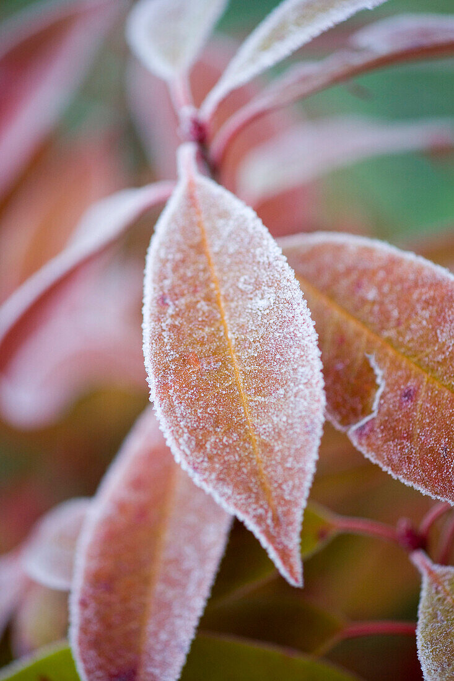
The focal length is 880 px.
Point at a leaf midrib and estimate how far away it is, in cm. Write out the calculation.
Location: (228, 342)
Opposite edges: (190, 178), (275, 516)
Apparent size = sqrt((275 - 190)**2 + (516 - 178)**2) = 349 px
True size ~ 4.7 cm
Distance = focal length * true size / apparent size = 880 * 4.7 / 349 = 11.9 cm
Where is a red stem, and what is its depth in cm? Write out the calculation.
Location: (378, 629)
Opposite edges: (340, 633), (415, 627)
Apparent size = sqrt((415 - 340)**2 + (633 - 627)**2) = 75 px
True size ~ 1.3 cm
Distance = focal length * true size / apparent size = 880 * 1.3 / 75 = 15.3 cm
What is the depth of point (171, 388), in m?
0.119
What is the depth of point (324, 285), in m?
0.140
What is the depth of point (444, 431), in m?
0.123
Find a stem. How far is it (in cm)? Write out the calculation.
Location: (366, 528)
Opposite edges: (333, 520), (398, 537)
Apparent size = sqrt((398 - 333)**2 + (537 - 520)**2) = 67 px
True size ~ 1.2 cm
Distance = focal length * true size / apparent size = 880 * 1.2 / 67 = 15.8 cm
